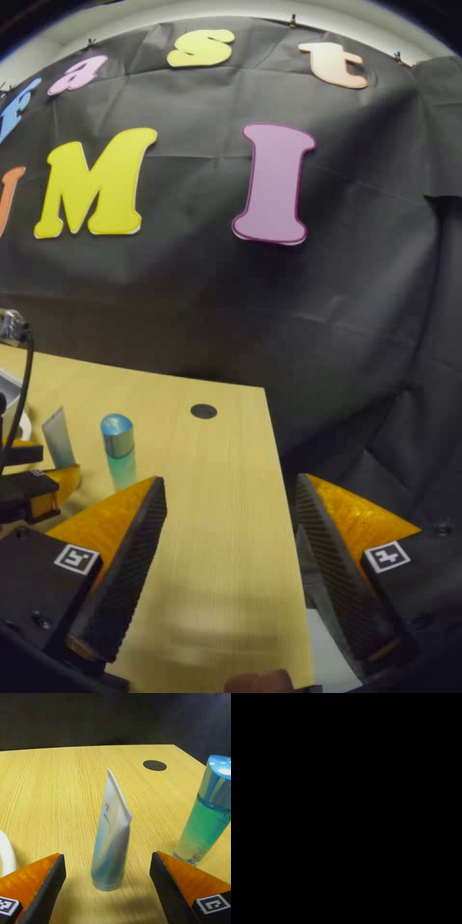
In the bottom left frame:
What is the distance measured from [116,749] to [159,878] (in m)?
0.38

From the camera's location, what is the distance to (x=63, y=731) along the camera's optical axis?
1.319 ft

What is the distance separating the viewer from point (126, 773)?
1.157 ft

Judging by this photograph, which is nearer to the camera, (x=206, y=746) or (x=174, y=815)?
(x=174, y=815)

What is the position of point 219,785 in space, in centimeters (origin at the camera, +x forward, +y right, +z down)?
(11.1, 6.8, -1.5)

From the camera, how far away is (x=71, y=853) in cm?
20.6

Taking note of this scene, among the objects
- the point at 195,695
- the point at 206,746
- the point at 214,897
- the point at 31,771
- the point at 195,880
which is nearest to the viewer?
the point at 214,897

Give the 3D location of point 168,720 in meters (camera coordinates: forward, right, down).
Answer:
(0.441, 0.146, -0.261)

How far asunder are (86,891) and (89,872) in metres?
0.02

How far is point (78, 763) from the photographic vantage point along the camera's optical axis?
0.37m

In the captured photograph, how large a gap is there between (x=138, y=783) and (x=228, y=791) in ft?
0.73

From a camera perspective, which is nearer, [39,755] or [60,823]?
[60,823]

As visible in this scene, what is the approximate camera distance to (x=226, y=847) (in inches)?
8.62

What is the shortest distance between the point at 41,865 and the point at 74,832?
104mm

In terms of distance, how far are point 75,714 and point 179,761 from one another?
273 mm

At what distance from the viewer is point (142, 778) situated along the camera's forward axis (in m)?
0.34

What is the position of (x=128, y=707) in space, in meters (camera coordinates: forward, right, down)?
(0.393, 0.032, -0.272)

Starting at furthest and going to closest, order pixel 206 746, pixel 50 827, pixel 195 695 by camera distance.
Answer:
pixel 206 746
pixel 195 695
pixel 50 827

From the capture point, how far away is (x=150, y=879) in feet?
0.61

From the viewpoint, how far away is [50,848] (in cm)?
20.7

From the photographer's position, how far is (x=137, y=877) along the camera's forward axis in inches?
7.38

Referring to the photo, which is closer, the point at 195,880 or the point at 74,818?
the point at 195,880

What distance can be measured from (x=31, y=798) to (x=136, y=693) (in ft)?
1.17
